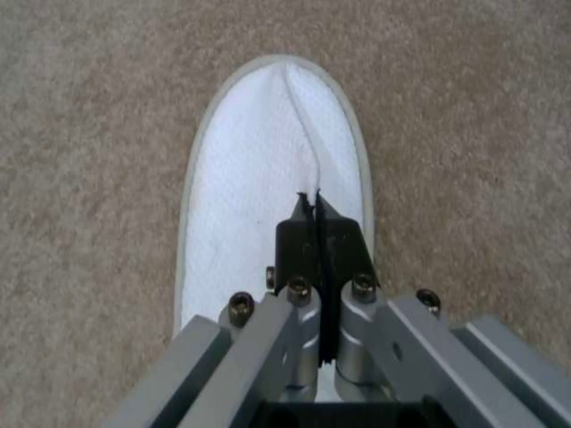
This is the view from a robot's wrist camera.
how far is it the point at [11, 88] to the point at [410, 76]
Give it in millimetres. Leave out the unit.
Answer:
321
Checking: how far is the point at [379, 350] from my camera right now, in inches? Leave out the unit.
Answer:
3.3
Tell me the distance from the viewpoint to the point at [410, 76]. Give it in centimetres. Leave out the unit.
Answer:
21.2
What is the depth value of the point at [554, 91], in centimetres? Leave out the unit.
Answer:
19.7
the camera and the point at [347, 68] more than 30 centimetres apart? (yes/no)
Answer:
No
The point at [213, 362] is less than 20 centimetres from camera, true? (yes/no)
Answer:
Yes
